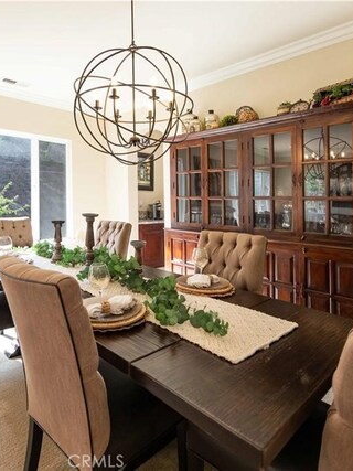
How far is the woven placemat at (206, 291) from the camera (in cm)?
179.9
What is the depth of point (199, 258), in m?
1.935
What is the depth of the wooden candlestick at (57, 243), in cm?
268.6
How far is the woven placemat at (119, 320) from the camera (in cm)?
134.2
